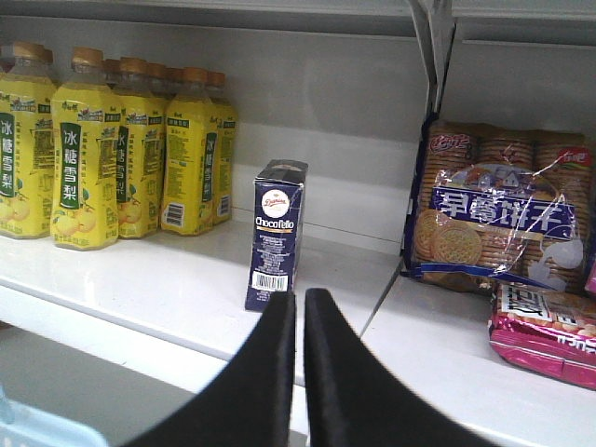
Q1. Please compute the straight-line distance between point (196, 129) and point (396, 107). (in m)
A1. 0.257 m

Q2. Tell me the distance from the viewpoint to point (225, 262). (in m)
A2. 0.527 m

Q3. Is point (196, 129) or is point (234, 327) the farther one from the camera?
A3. point (196, 129)

